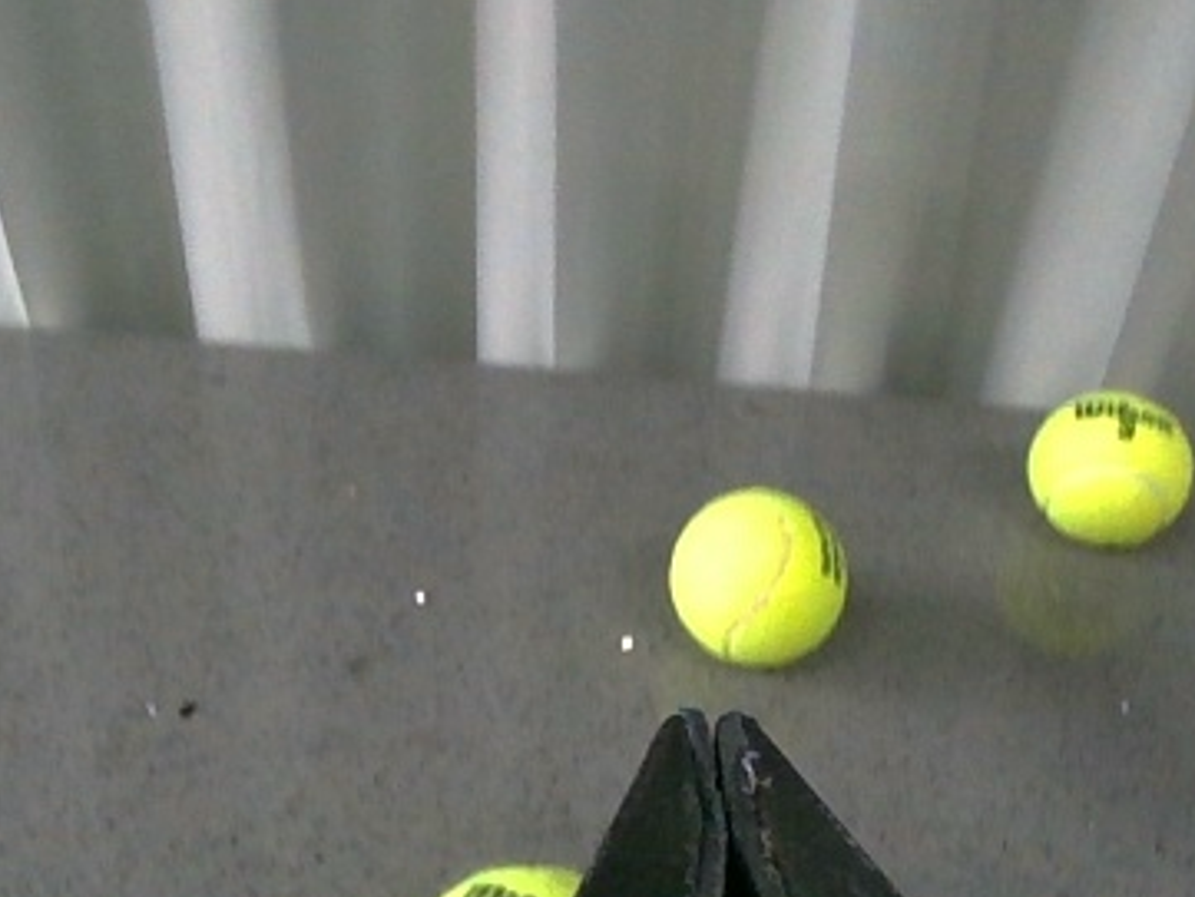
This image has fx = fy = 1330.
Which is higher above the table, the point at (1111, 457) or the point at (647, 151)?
the point at (647, 151)
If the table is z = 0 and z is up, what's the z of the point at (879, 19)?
about 20 cm
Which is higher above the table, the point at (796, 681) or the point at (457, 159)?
the point at (457, 159)
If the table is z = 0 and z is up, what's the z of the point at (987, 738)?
about 0 cm
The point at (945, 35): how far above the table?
about 19 cm
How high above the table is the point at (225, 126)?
about 12 cm
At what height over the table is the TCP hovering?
about 27 cm
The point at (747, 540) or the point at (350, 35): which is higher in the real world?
the point at (350, 35)
